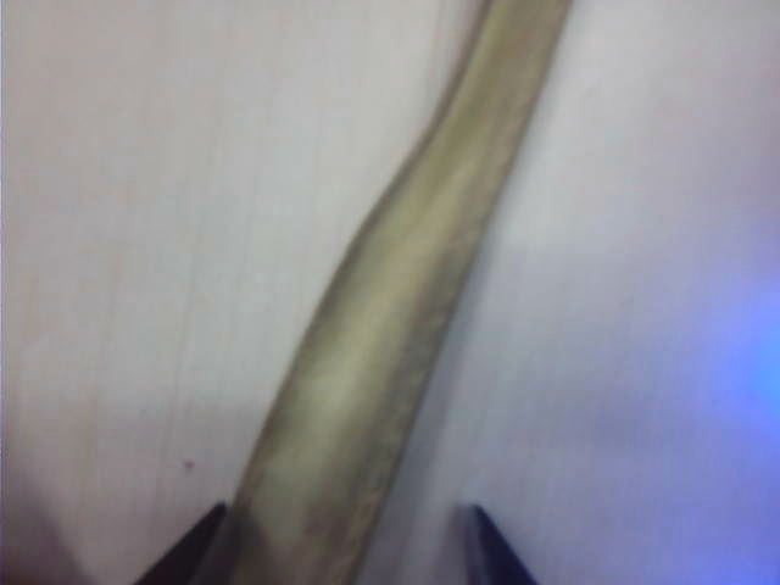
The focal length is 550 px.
up or down in the picture so the gripper points at the strap
Tell me briefly.
Answer:
From the wrist cam's viewpoint, getting the tool on the strap means going up.
